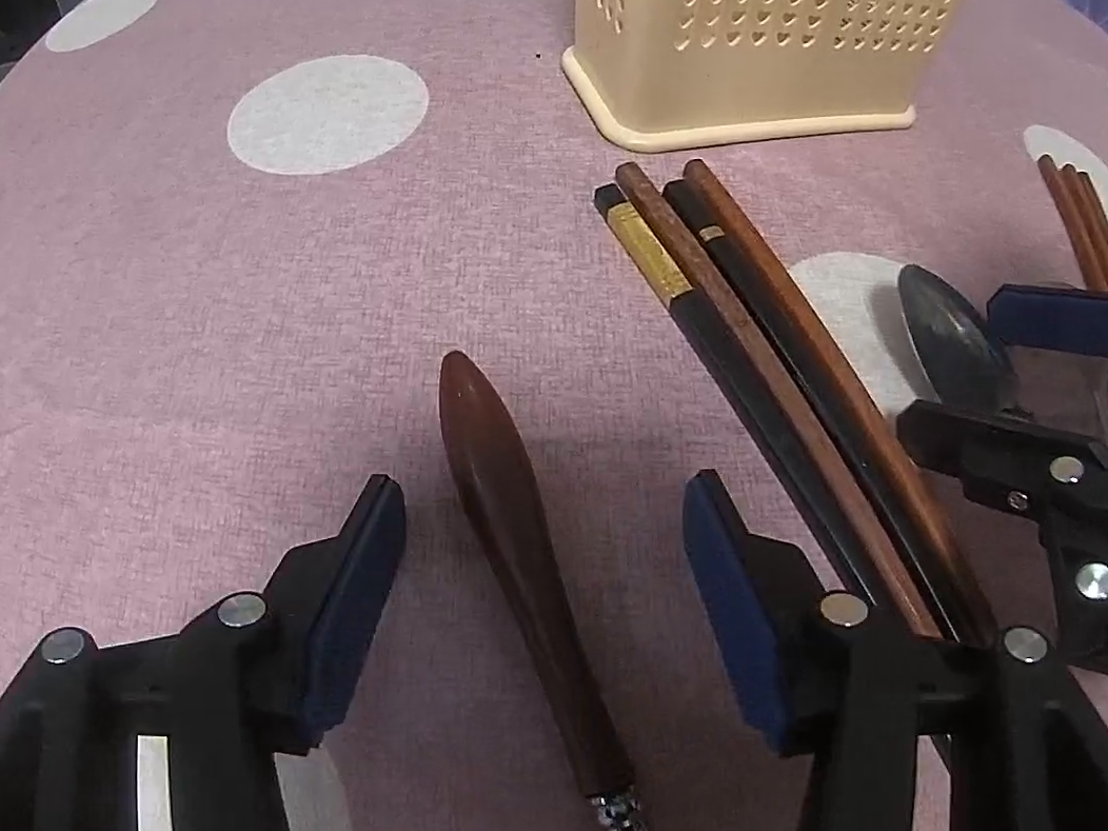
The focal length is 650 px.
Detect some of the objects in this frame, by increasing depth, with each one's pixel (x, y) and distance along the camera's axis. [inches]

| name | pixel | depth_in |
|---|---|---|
| wooden chopstick | [896, 488] | 5.0 |
| black chopstick | [710, 339] | 5.8 |

